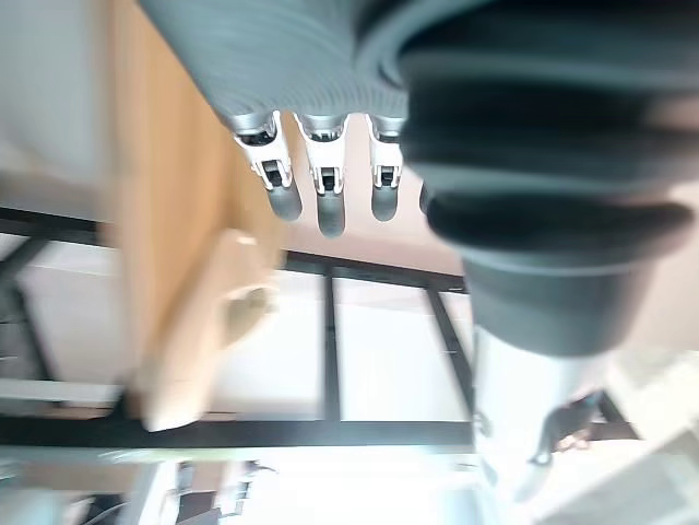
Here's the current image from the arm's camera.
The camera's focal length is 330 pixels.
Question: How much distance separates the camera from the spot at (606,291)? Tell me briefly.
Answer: Somewhere near 49 mm.

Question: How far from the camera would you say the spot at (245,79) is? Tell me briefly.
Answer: It's 71 mm away.

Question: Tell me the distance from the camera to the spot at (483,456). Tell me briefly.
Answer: The depth is 112 mm.

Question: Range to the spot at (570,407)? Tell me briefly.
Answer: It's 71 mm away.

